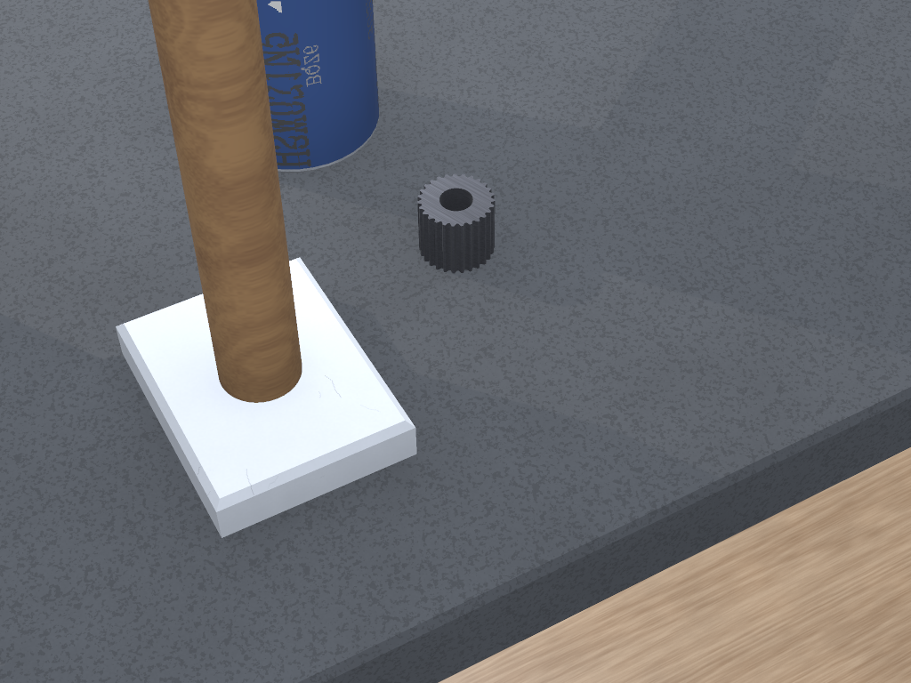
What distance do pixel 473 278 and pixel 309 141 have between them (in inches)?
2.68

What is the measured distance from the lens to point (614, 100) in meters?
0.509

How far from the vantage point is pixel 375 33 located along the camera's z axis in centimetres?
53.5

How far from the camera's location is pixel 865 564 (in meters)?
1.183

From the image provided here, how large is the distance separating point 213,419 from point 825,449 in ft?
0.537

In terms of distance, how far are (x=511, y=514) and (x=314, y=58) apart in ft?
0.487

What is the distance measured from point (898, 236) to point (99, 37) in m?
0.275

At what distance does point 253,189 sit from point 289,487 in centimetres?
8.1

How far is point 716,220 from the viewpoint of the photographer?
1.543 ft

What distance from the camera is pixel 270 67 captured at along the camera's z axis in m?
0.451

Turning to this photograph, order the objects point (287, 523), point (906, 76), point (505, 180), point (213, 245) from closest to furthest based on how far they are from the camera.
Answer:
1. point (213, 245)
2. point (287, 523)
3. point (505, 180)
4. point (906, 76)

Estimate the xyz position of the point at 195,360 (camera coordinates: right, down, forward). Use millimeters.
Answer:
(-69, 5, 414)

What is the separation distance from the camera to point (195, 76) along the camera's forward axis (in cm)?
32.6

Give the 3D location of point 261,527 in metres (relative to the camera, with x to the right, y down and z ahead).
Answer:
(-0.050, 0.047, 0.396)

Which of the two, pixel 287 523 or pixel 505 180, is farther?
pixel 505 180

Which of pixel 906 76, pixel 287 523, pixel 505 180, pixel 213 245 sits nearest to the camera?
pixel 213 245

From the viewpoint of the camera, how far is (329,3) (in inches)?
17.35

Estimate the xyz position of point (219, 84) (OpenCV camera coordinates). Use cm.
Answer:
(-5.0, -5.4, 32.7)

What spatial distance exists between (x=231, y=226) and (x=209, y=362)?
0.066 m

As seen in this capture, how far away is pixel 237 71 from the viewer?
1.074ft

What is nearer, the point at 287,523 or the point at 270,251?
the point at 270,251

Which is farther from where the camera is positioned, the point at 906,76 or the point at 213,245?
the point at 906,76

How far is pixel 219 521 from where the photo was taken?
1.267ft
